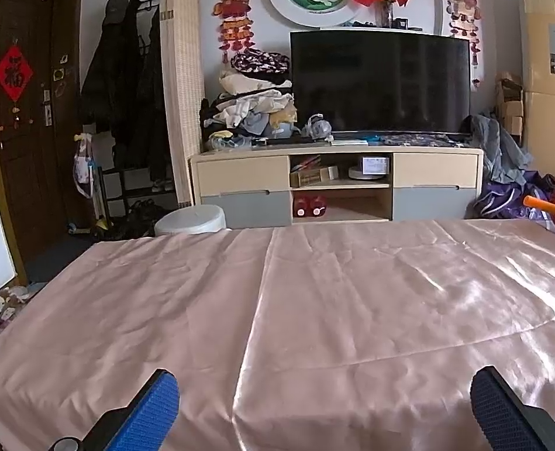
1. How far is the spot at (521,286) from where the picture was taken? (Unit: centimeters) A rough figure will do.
43
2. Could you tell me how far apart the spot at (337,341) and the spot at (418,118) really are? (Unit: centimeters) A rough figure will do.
191
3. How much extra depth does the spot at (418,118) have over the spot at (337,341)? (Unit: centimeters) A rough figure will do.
157
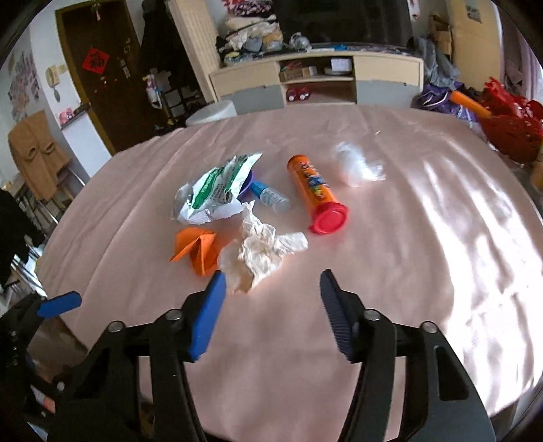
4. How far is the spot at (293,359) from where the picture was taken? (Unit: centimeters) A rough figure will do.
12
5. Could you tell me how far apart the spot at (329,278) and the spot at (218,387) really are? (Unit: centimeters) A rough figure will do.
11
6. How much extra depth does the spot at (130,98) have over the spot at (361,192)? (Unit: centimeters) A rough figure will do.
141
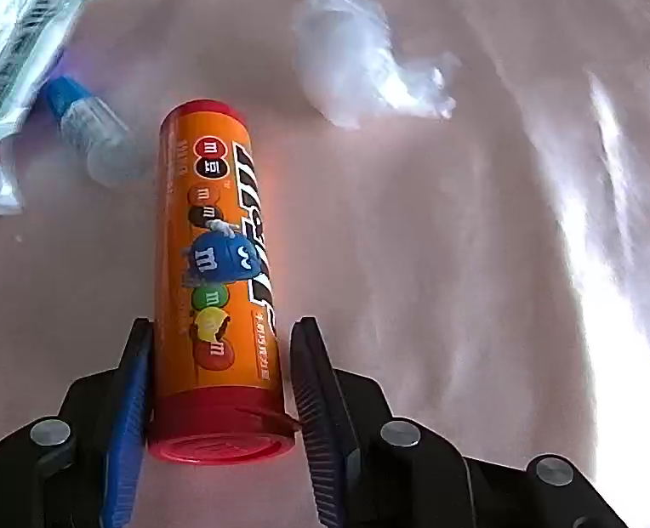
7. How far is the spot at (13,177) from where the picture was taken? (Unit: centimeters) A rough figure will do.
16
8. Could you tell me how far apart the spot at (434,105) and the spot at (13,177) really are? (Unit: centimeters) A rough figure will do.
15
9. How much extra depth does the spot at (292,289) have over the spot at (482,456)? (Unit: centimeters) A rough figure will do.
2
